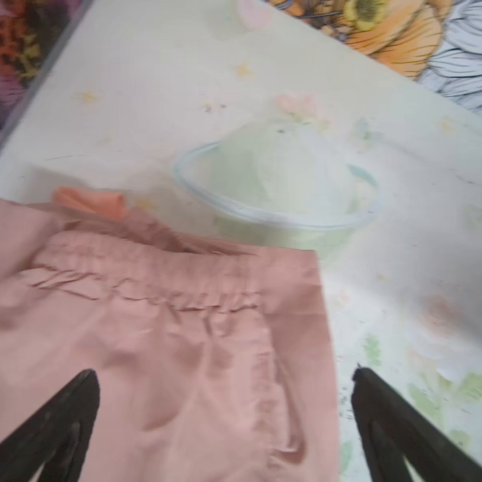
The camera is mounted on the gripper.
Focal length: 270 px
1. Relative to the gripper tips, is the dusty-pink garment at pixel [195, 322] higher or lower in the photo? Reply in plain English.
The dusty-pink garment at pixel [195, 322] is higher in the photo.
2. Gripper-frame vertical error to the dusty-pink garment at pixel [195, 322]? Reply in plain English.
The up/down move of the end effector in its own frame that lines it up with the dusty-pink garment at pixel [195, 322] is 5.4 cm down.
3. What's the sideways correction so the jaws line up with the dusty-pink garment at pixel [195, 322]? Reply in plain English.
I need to move sideways to line up with the dusty-pink garment at pixel [195, 322], and the move is 2.2 cm to the left.
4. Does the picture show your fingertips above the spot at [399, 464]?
Yes.
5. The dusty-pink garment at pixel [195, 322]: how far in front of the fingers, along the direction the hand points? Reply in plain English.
Measured along the approach axis, the fingertips are short of the dusty-pink garment at pixel [195, 322] by 8.7 cm.
